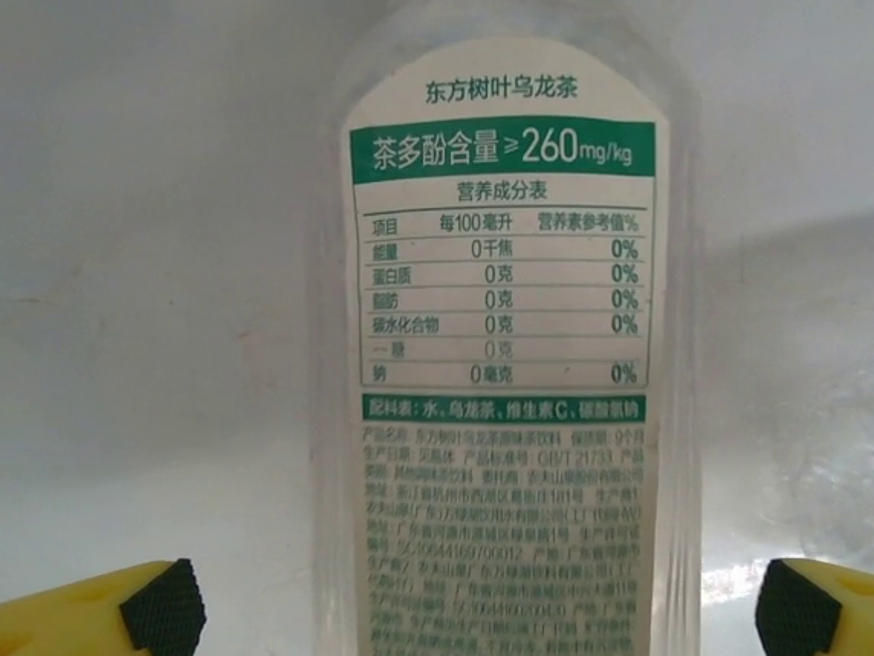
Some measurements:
[request] How much do the fingers need to go left or right to get in line with the bottle at (503, 253)? Tell me briefly.
[reply] 3 millimetres right to line up with the bottle at (503, 253).
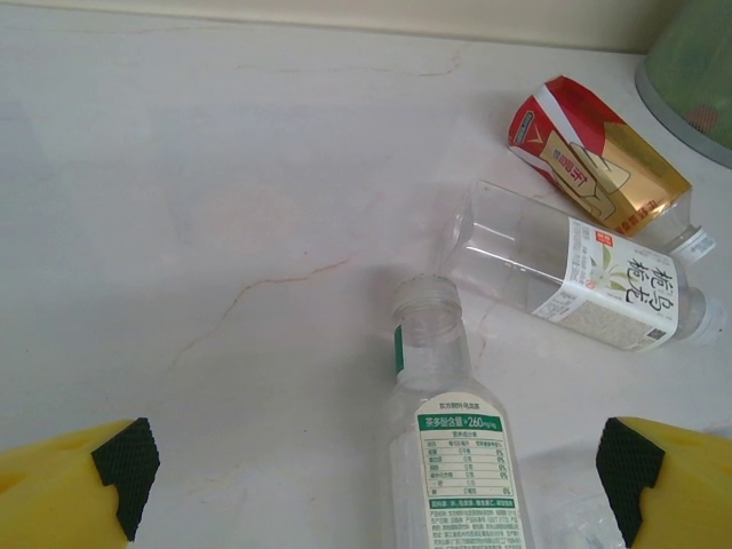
[request] How much do the fingers need to go left or right to get in line with the bottle at (515, 251)? Tell me briefly.
[reply] 92 millimetres right to line up with the bottle at (515, 251).
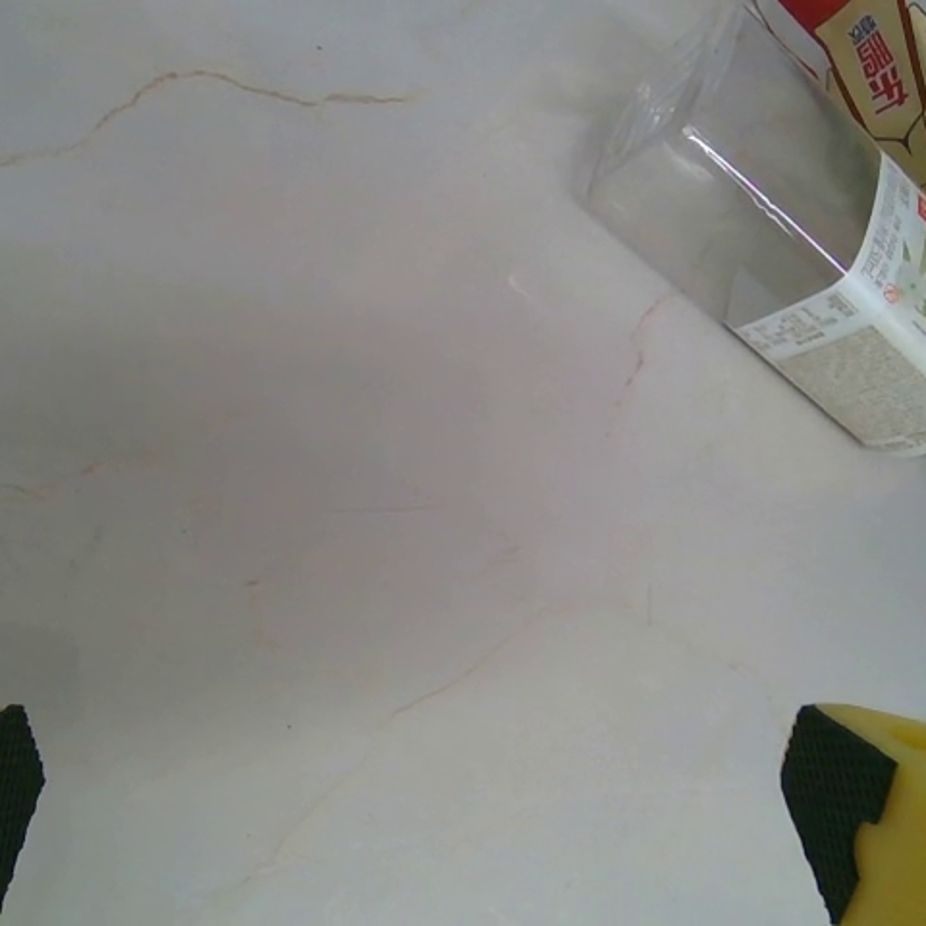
[request] How much do the fingers need to go left or right to get in line with the white label at (899, 348)? Reply in plain English.
[reply] 155 millimetres right to line up with the white label at (899, 348).
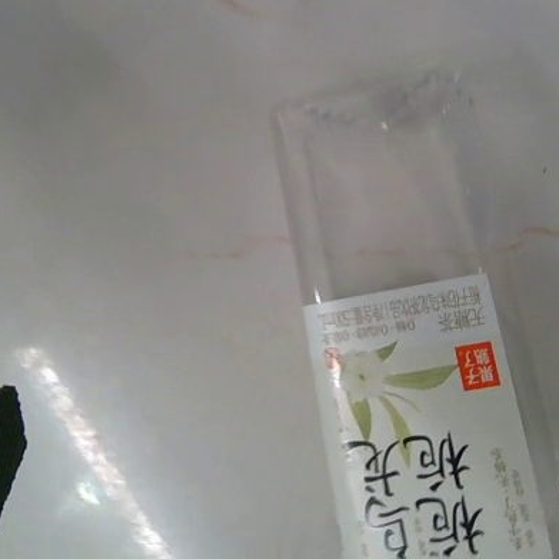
[request] How much do the fingers need to go left or right to get in line with the red label at (479, 369)? Reply in plain English.
[reply] 54 millimetres right to line up with the red label at (479, 369).
